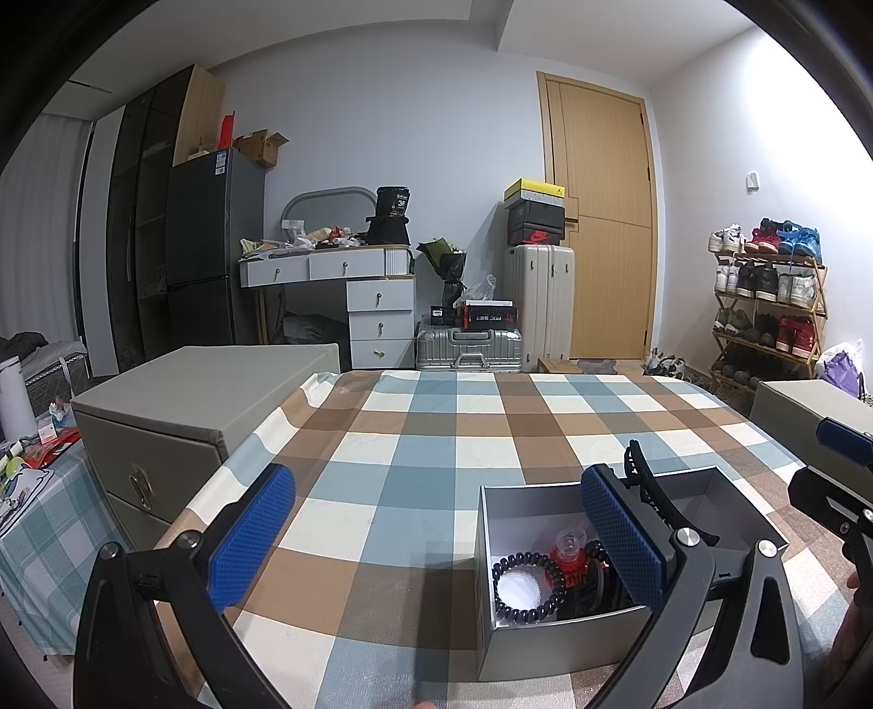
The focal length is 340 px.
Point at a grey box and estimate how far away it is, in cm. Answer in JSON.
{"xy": [522, 518], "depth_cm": 19.2}
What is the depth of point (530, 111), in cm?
169.1
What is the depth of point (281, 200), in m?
1.847
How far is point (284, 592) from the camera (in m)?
0.164
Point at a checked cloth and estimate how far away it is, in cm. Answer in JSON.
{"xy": [359, 611], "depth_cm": 15.9}
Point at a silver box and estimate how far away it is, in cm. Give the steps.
Pixel: (441, 348)
Opposite edges: (415, 343), (521, 347)
Apparent size = √((521 - 415)² + (347 - 343)²) = 106 px
Physical size ≈ 46.9 cm
Distance from the camera = focal length · physical size / apparent size = 340 · 46.9 / 106 = 150.4 cm
